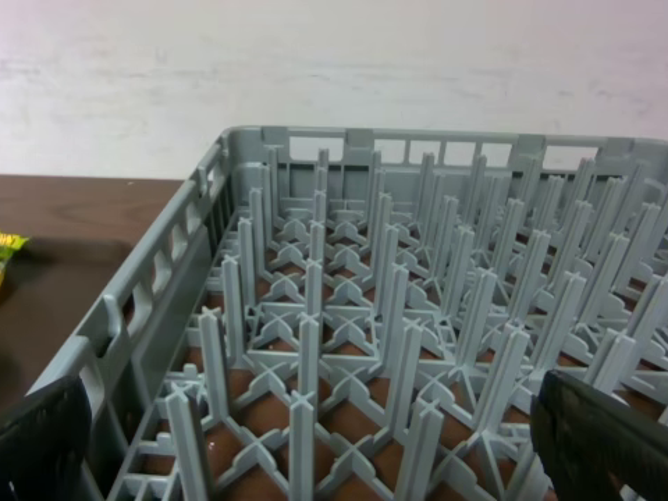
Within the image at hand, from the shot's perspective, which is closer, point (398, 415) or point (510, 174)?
point (398, 415)

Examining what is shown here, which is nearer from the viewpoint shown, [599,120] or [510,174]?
[510,174]

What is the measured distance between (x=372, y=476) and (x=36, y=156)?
1.966ft

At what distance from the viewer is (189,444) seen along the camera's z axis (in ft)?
0.66

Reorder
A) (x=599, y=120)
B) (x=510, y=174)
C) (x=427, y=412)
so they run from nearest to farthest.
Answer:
(x=427, y=412), (x=510, y=174), (x=599, y=120)

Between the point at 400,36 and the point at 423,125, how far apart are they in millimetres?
110

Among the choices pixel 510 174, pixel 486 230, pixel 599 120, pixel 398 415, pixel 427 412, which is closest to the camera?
pixel 427 412

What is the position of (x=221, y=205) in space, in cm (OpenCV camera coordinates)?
(-11.3, -4.6, 44.9)

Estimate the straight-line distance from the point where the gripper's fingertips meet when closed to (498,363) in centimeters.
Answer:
18.6

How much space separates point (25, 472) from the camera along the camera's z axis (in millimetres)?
73

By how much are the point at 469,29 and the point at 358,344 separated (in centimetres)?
39.6

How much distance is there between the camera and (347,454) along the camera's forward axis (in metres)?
0.25

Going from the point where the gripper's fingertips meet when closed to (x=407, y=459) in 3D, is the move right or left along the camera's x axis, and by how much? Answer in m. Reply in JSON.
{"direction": "right", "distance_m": 0.041}

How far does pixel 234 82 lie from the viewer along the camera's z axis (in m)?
0.54

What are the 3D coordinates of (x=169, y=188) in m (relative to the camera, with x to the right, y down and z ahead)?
(-0.217, -0.081, 0.579)

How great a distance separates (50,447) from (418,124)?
55.6 centimetres

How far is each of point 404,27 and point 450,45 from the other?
0.191 ft

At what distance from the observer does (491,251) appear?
0.47 metres

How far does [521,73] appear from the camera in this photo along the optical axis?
0.55 m

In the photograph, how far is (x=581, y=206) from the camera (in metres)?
0.38

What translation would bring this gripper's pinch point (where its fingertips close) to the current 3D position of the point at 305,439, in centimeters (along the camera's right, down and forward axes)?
(-0.6, 4.9, 10.5)

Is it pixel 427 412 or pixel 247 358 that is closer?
pixel 427 412

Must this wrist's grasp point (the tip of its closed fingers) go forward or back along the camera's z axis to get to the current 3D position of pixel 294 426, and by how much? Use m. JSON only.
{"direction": "forward", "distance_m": 0.098}

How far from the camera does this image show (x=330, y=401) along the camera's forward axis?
288mm

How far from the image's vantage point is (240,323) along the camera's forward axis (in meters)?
0.30

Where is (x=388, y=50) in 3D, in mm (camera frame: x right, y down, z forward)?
(64, -234, 532)

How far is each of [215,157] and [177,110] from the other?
0.18 metres
